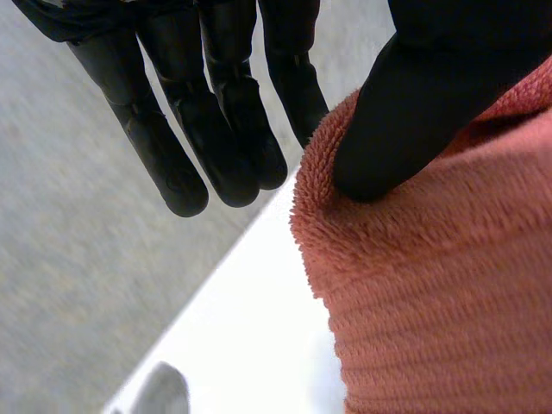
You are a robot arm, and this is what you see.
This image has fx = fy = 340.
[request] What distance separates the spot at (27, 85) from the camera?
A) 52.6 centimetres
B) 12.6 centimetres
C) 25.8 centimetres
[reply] A
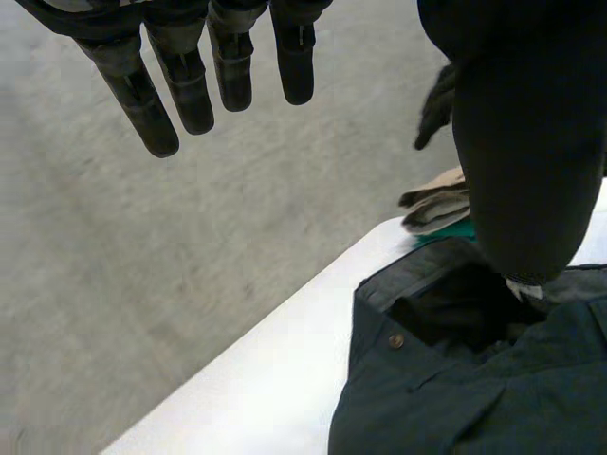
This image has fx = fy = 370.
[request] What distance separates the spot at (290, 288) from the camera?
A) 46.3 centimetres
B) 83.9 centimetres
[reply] B
